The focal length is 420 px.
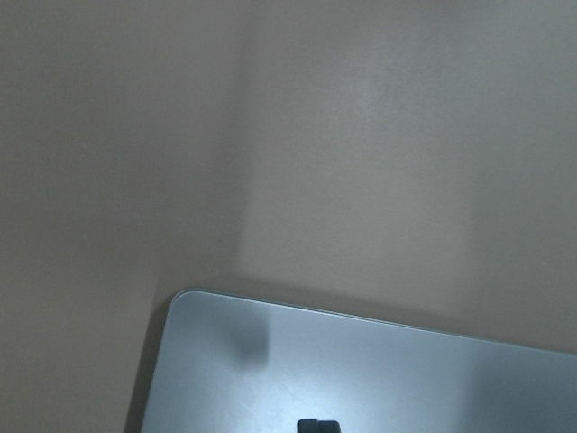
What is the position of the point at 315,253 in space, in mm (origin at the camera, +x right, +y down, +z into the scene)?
(14, 18, 207)

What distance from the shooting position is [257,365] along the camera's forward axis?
0.193 meters

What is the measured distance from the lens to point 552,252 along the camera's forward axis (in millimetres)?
246

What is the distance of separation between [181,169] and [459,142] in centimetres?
14.8

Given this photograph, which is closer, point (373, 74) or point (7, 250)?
point (7, 250)

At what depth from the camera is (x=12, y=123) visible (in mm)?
172

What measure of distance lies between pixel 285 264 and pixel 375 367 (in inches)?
2.71

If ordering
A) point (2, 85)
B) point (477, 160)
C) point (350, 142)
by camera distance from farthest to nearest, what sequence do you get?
point (477, 160) → point (350, 142) → point (2, 85)

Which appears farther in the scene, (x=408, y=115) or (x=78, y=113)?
(x=408, y=115)

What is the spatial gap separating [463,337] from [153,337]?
15.8 centimetres

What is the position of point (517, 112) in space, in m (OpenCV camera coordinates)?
(0.130, -0.060, 0.238)

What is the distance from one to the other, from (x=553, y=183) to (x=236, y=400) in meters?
0.214

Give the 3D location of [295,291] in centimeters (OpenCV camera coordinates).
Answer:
(0.3, 3.6, 20.4)

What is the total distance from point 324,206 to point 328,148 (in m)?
0.029

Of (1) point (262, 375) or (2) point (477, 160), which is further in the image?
(2) point (477, 160)

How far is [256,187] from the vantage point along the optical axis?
0.199 meters

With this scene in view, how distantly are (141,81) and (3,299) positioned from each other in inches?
4.28

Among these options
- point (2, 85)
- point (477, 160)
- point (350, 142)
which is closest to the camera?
point (2, 85)

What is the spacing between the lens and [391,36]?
0.710ft

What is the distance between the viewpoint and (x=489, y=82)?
233 mm

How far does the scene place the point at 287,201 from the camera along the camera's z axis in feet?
0.665

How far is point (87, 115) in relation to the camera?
179 mm

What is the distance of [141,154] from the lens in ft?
0.607
